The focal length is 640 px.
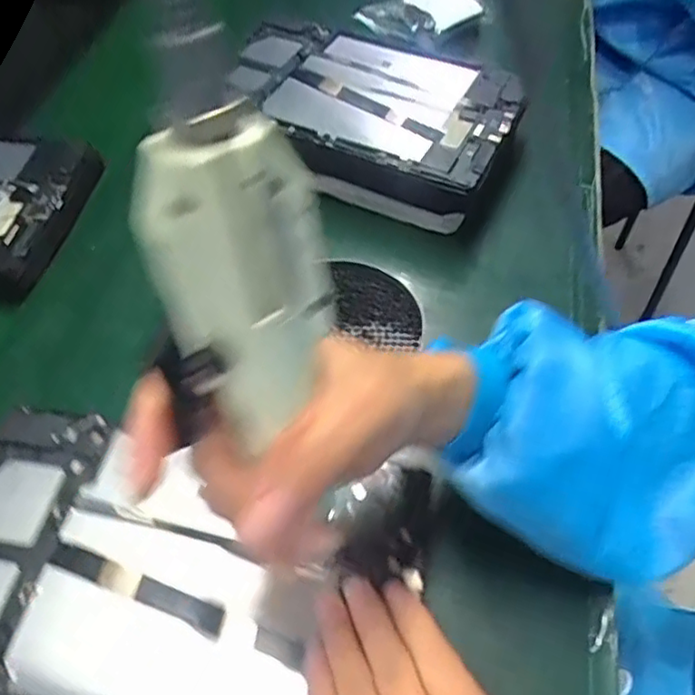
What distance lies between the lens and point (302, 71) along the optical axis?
0.501 m

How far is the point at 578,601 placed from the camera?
0.327 meters

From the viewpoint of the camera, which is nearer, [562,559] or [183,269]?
[183,269]

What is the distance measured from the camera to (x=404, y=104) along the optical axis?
1.645ft

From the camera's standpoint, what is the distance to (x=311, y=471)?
19.8cm

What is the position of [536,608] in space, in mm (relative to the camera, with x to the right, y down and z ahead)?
(99, 136, 334)

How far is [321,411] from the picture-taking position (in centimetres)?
19.9

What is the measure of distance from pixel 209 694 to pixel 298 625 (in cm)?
4.7

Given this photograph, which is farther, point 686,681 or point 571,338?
point 686,681

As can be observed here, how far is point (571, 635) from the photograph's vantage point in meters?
0.327

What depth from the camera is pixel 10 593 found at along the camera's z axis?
30.5cm

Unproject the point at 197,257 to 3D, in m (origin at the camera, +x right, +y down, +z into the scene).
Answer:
(-0.038, -0.023, 0.163)

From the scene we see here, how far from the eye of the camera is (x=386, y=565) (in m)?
0.313

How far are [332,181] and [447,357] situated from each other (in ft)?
0.808

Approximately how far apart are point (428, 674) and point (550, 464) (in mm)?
98

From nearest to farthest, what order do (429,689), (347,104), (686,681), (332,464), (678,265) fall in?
(332,464), (429,689), (686,681), (347,104), (678,265)

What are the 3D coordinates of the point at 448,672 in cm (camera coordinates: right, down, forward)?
(4.1, 13.2, 25.9)

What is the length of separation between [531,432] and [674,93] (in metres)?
0.563

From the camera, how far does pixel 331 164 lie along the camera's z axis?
46.8cm

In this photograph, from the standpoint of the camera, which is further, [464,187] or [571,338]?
[464,187]

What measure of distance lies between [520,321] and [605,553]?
122 mm

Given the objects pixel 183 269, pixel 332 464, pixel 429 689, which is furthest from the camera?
pixel 429 689

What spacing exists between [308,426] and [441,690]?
13.2 cm
